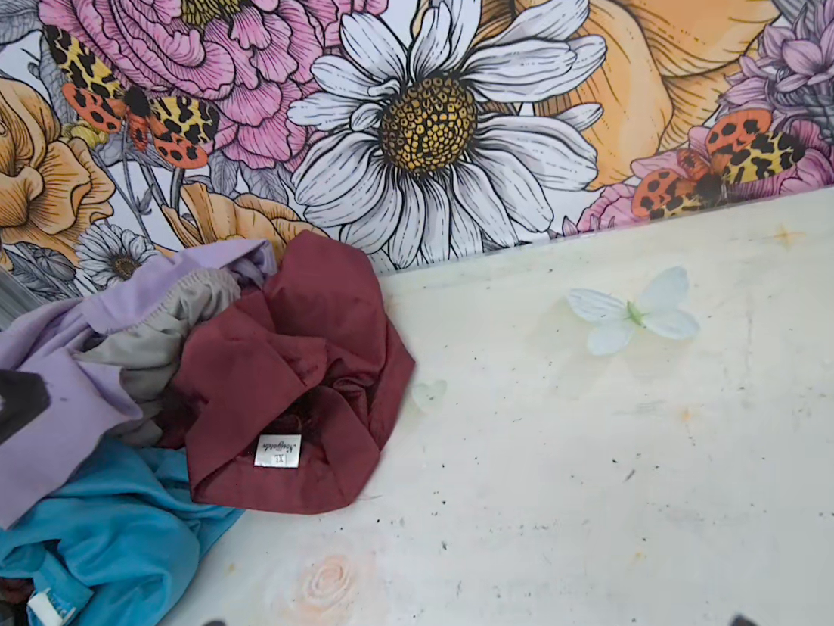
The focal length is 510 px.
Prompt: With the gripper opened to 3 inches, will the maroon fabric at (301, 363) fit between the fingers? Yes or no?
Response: no

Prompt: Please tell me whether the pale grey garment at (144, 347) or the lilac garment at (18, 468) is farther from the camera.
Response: the pale grey garment

